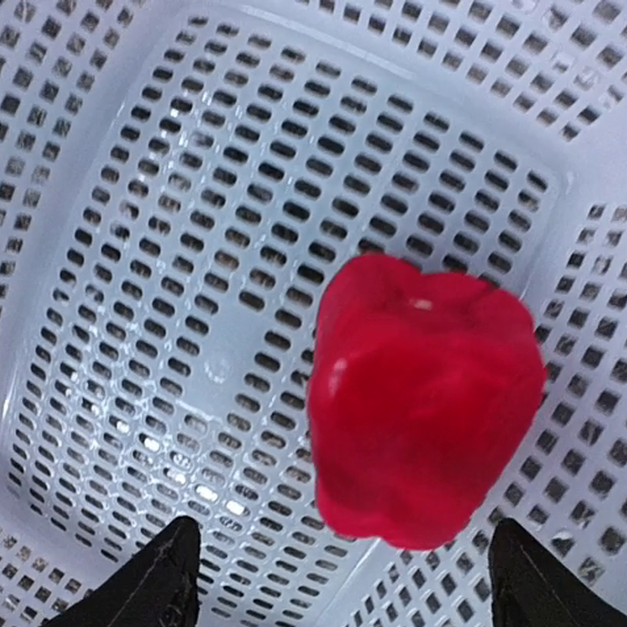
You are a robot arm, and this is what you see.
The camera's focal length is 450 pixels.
lateral correction for the pepper near (422, 396) = Right.
